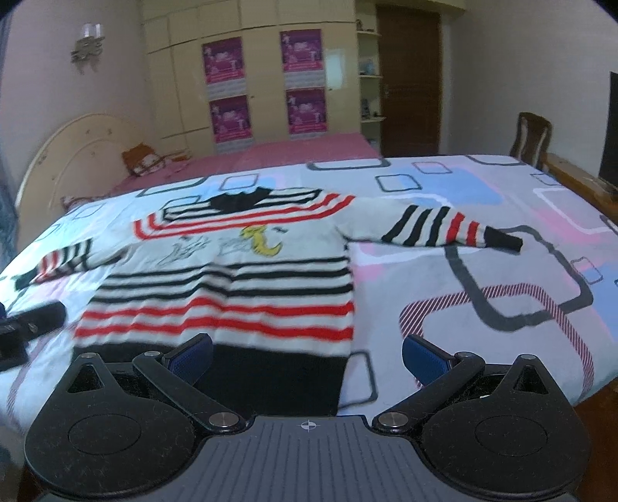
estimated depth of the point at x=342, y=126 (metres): 2.49
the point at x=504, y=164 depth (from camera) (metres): 0.71
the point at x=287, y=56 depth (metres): 2.04
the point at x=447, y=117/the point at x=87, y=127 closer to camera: point at x=87, y=127
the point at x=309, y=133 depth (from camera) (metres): 2.50
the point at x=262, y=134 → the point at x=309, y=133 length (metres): 0.44
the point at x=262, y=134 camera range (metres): 2.46
